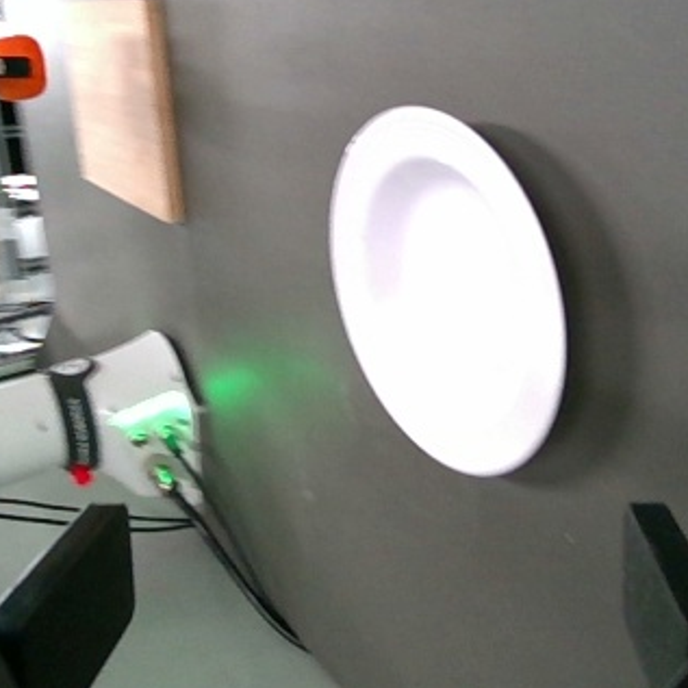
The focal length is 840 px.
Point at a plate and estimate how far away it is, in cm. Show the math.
Location: (448, 287)
Endpoints: (388, 110), (508, 471)
Size in pixels = sqrt((508 - 388)^2 + (471 - 110)^2) = 380 px
True size ≈ 21.6 cm
Depth = focal length * true size / size in pixels = 840 * 21.6 / 380 = 47.7 cm
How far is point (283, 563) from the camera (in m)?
0.87
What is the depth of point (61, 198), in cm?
136.2
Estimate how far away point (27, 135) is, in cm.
149.0
